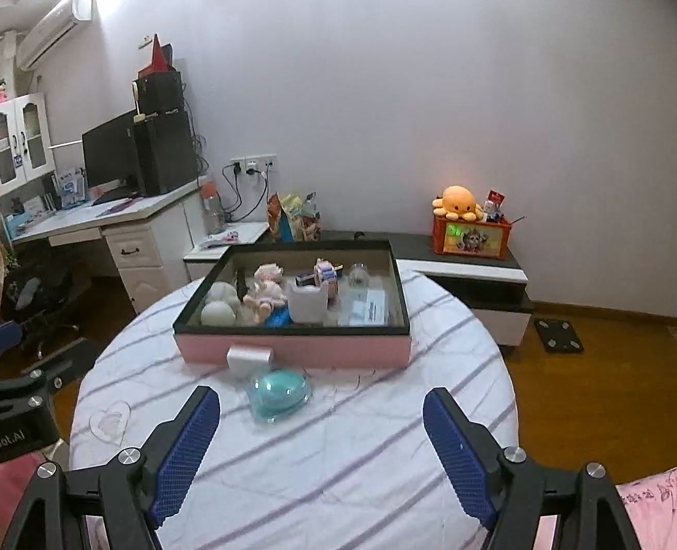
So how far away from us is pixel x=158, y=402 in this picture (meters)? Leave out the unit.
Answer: 0.298
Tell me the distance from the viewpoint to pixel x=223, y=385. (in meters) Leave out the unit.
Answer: 0.327
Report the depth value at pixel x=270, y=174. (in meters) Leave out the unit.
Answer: 1.454
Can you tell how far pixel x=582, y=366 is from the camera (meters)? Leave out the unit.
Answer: 1.154
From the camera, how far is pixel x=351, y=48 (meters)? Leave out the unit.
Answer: 1.113
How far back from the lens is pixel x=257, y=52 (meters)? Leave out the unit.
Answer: 1.162
